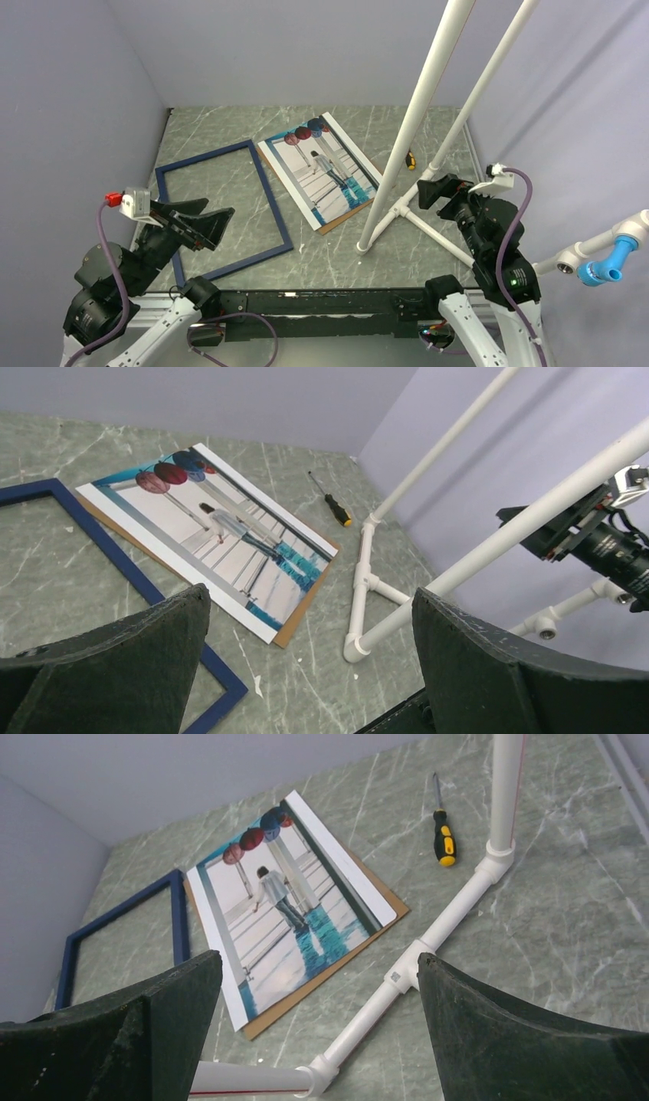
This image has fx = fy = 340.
### Measure the straight-line distance from the point at [606, 571] to the point at [250, 435]. (in centimetres) No need to be exact. Answer in a sentence.
The straight-line distance between the point at [606, 571] and the point at [250, 435] is 78 cm.

### Depth estimate for the point at [233, 423], please. (in centimetres) No need to be exact. Answer in a sentence.
The depth of the point at [233, 423] is 82 cm.

### Range to the point at [461, 713], in centimetres? No need to be exact. Answer in a sentence.
The point at [461, 713] lies at roughly 9 cm from the camera.

### Estimate the real-world distance between the point at [404, 468] and the brown backing board located at [304, 605]. (in centimetres) No need to be exact. Answer in a sentence.
The direct distance between the point at [404, 468] and the brown backing board located at [304, 605] works out to 61 cm.

